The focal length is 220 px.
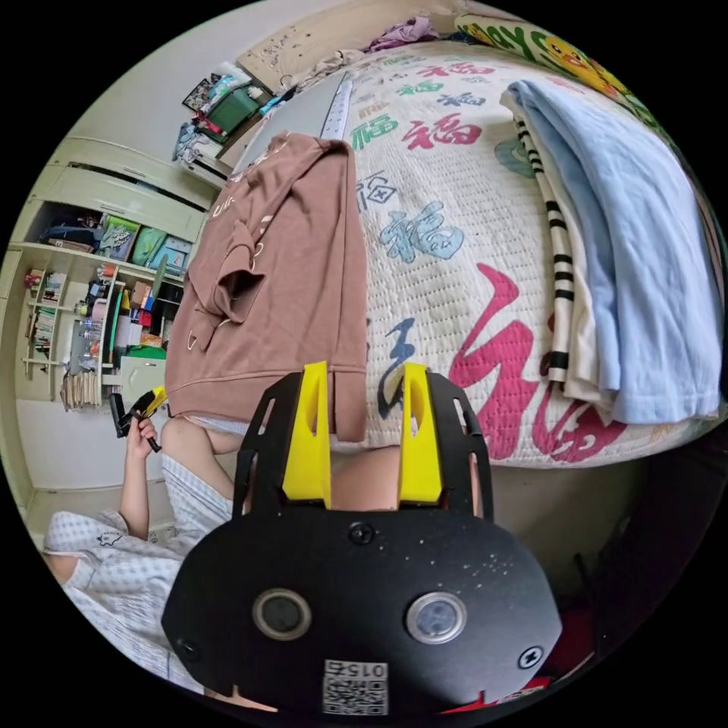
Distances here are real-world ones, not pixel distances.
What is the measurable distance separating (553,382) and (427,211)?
0.235m

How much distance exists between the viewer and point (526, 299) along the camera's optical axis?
17.4 centimetres

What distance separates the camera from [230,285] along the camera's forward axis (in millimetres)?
313

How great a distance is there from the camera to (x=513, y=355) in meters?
0.177

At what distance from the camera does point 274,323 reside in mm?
288

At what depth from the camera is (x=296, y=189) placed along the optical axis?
0.977 ft

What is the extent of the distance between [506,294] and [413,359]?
0.387 ft

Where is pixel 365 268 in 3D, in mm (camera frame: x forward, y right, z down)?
(242, -3, -124)

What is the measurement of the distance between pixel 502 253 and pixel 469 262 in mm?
41

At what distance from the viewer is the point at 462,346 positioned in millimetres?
196

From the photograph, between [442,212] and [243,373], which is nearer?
[442,212]

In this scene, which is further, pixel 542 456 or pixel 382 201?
pixel 382 201

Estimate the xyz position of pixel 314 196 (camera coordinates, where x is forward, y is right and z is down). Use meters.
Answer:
(0.282, -0.088, -0.288)

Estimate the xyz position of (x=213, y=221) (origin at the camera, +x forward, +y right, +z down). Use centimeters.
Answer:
(48.9, -49.6, -48.1)

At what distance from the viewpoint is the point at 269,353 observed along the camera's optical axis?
11.25 inches

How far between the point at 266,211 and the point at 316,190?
0.108 metres

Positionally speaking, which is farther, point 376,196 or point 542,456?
point 376,196

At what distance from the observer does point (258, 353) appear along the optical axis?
297 mm

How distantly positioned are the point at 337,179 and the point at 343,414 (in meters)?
0.369

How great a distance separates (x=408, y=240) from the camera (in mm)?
224
